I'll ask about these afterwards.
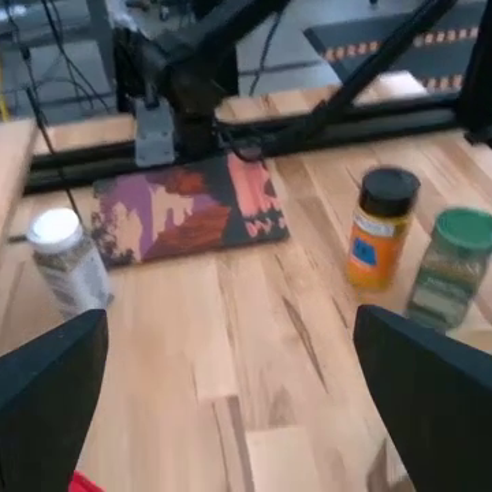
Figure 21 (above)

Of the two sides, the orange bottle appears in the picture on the right.
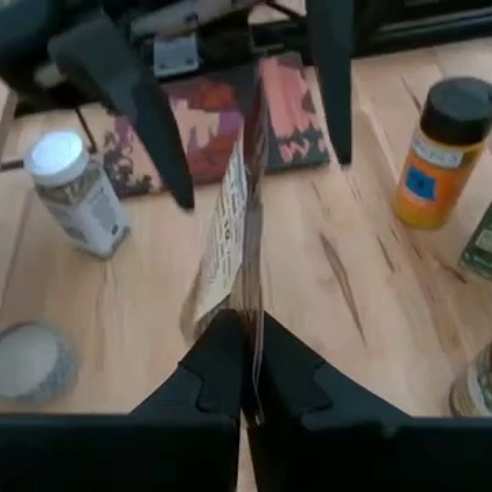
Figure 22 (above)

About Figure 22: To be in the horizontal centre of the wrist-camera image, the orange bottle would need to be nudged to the left.
